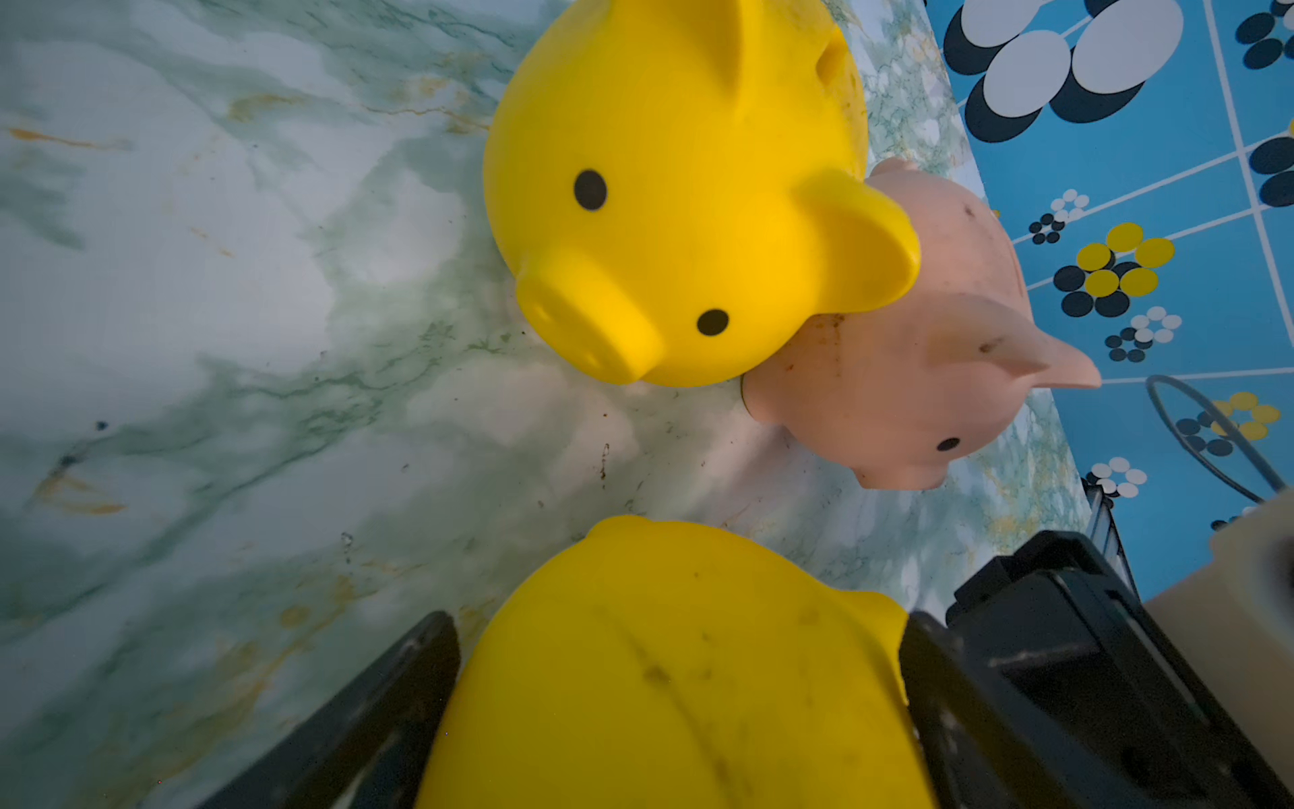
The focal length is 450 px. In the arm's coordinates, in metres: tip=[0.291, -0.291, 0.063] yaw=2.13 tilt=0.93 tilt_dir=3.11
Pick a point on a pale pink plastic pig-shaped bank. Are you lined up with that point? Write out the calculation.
Pale pink plastic pig-shaped bank: at (896, 385)
Spot straight below the gripper: (668, 637)
Gap right in the picture: about 0.085 m
Gap up in the picture: about 0.061 m
Picture right, in the arm's axes = (cos(yaw), sin(yaw)) = (cos(2.13), sin(2.13)) = (-0.531, 0.848)
Picture up, in the arm's axes = (-sin(yaw), cos(yaw)) = (-0.848, -0.531)
Move = gap right * picture right + gap up * picture up = 0.085 * (-0.531, 0.848) + 0.061 * (-0.848, -0.531) = (-0.097, 0.040) m
New position = tip + move = (0.291, -0.291) + (-0.097, 0.040) = (0.194, -0.251) m
Length of the move = sqrt((-0.097)^2 + 0.040^2) = 0.105 m
Lined up (within 0.02 m)? 0.105 >= 0.02, so no
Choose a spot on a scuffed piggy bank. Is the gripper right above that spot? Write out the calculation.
Scuffed piggy bank: at (689, 220)
Spot straight below the gripper: (668, 637)
Gap right in the picture: about -0.009 m, after correcting for the viewing angle (in raw pixels, the point is right of the landing spot)
Gap up in the picture: about 0.079 m
Picture right, in the arm's axes = (cos(yaw), sin(yaw)) = (cos(2.13), sin(2.13)) = (-0.531, 0.848)
Picture up, in the arm's axes = (-sin(yaw), cos(yaw)) = (-0.848, -0.531)
Move = gap right * picture right + gap up * picture up = -0.009 * (-0.531, 0.848) + 0.079 * (-0.848, -0.531) = (-0.062, -0.050) m
New position = tip + move = (0.291, -0.291) + (-0.062, -0.050) = (0.229, -0.341) m
Length of the move = sqrt((-0.062)^2 + (-0.050)^2) = 0.080 m
Lined up (within 0.02 m)? 0.080 >= 0.02, so no
